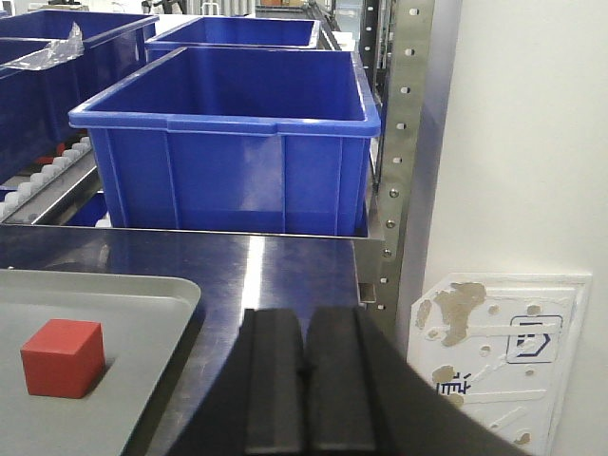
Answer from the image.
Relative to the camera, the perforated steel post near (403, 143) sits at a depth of 674 millimeters.
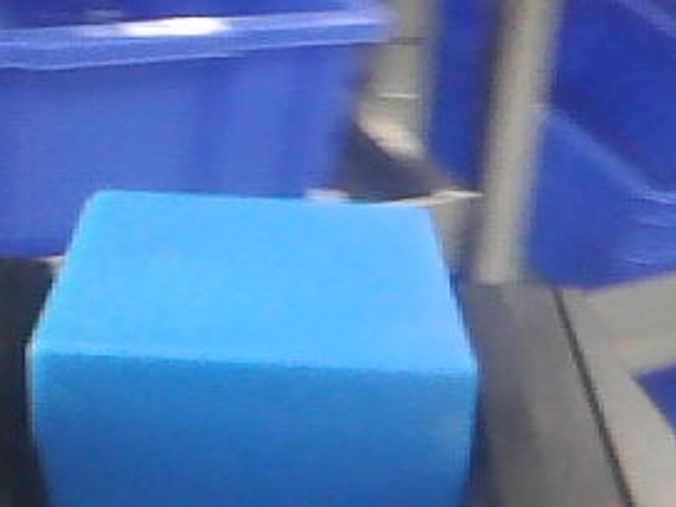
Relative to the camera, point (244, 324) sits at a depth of 95 millimeters.
